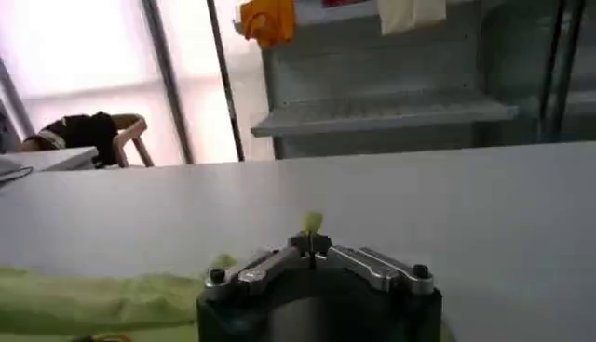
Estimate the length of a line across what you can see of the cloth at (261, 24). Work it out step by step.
Physical size: about 18.1 cm
Edge pixels: (242, 24), (294, 24)
Size in the image = 294 - 242 = 52 px
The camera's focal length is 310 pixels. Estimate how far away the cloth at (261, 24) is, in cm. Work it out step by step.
Depth = focal length * physical size / size in the image = 310 * 18.1 / 52 = 107.9 cm
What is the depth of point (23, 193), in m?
0.62
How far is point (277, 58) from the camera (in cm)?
141.6
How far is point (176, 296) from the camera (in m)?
0.27
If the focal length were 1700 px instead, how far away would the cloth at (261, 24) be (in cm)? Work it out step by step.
Depth = focal length * physical size / size in the image = 1700 * 18.1 / 52 = 591.7 cm
